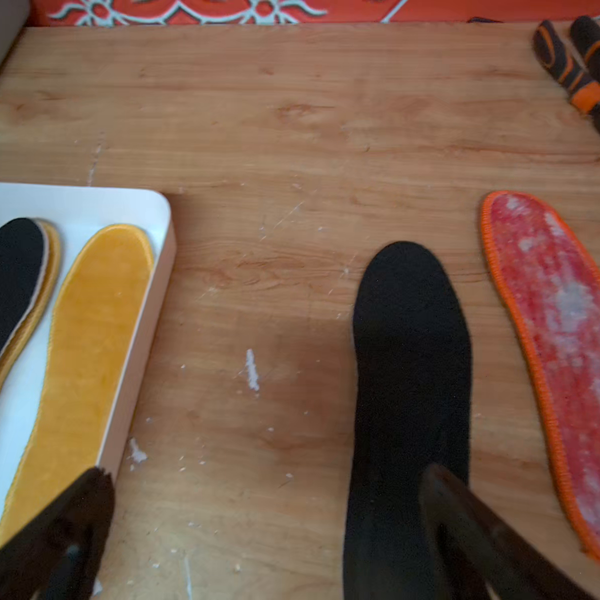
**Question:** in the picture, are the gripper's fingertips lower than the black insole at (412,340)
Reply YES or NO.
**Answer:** YES.

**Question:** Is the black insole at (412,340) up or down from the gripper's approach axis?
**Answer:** down

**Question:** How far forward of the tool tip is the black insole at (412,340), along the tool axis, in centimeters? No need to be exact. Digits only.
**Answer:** 13

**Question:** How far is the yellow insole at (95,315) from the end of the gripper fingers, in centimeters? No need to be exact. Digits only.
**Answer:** 20

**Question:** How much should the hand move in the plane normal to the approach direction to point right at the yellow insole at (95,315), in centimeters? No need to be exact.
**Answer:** 13 left, then 4 down

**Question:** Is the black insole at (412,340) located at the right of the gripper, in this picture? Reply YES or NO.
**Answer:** YES.

